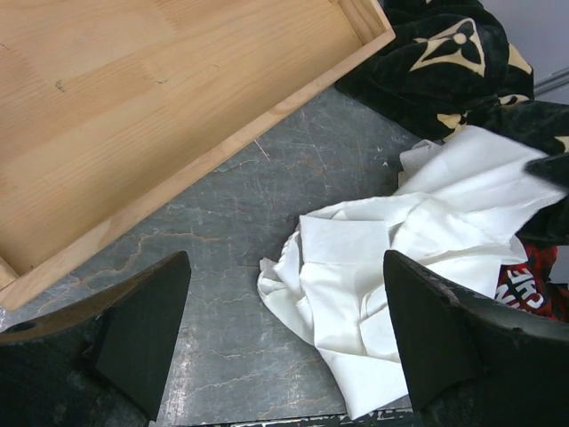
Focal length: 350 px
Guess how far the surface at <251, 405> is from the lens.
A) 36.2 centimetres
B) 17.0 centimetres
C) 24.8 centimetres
A

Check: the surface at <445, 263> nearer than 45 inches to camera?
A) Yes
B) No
A

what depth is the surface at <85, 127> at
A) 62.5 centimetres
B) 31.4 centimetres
B

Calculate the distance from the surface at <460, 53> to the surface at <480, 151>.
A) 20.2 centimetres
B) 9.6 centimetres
A

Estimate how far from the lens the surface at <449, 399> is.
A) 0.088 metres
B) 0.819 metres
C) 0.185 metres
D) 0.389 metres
A

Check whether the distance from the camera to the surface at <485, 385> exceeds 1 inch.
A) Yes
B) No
A

